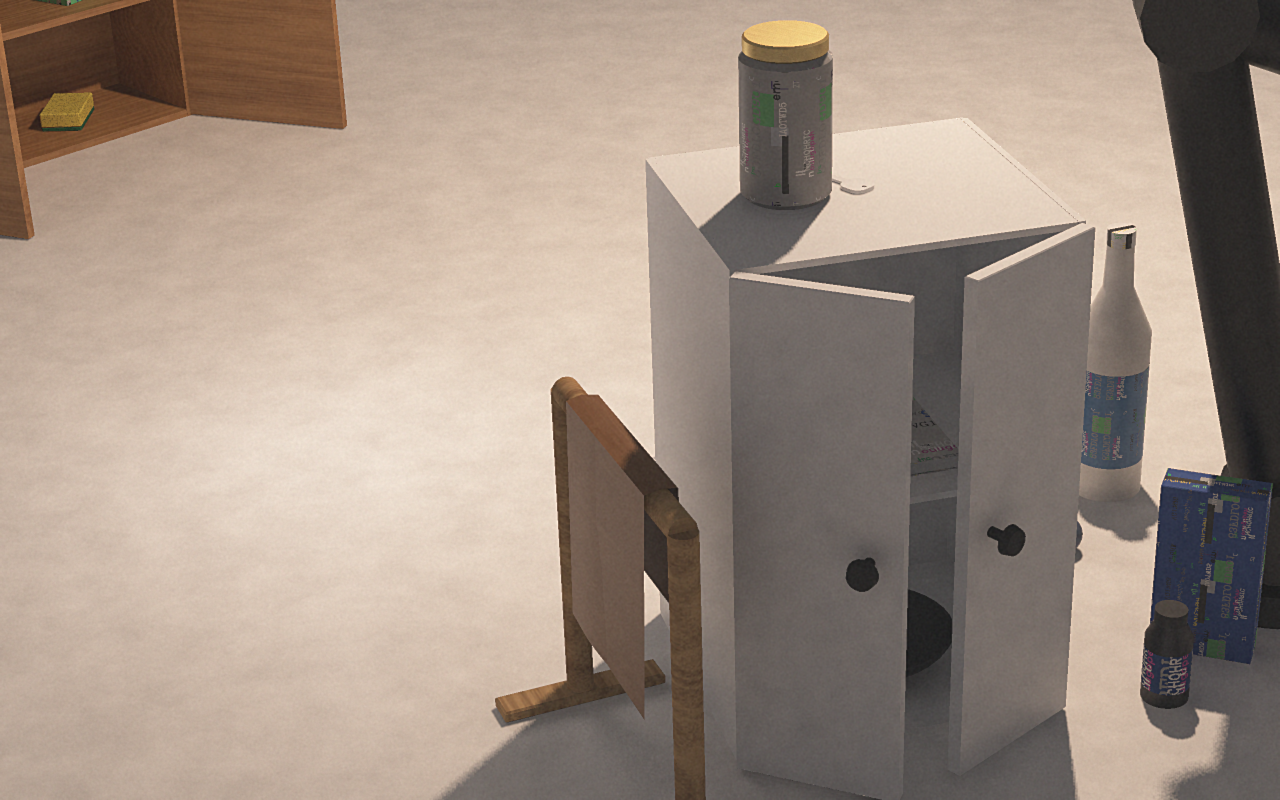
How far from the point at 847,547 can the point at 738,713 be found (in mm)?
214

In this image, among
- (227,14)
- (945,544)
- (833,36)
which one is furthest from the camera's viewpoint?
(833,36)

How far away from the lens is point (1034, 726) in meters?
2.12

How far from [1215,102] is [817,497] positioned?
512 mm

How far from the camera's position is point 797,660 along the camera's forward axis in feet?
6.56

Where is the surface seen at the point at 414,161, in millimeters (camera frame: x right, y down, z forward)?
(-334, -354, 3446)

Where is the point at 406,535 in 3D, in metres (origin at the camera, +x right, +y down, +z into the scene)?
(-0.248, 0.144, 2.470)

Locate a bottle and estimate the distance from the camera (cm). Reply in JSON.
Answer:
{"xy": [1115, 378], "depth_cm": 241.8}

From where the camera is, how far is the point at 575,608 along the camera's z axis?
208.2 cm

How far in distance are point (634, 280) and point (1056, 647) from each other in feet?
3.55

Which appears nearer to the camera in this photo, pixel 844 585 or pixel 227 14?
pixel 844 585

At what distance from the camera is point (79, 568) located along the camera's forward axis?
243.1cm

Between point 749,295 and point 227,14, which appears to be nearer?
point 749,295

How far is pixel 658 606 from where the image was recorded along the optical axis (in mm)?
2329

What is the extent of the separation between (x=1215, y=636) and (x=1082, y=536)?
0.22 m

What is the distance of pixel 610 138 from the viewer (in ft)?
11.50

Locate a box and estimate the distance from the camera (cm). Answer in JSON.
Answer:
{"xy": [1213, 558], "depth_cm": 216.8}

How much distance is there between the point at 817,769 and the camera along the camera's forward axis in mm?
2045

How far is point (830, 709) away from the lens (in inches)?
79.14
